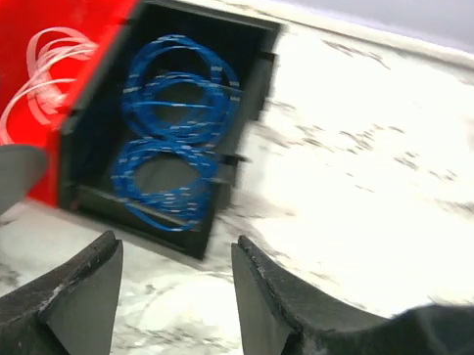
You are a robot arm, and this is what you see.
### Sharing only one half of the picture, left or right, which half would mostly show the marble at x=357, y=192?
right

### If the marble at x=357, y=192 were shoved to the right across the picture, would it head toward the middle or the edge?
the edge

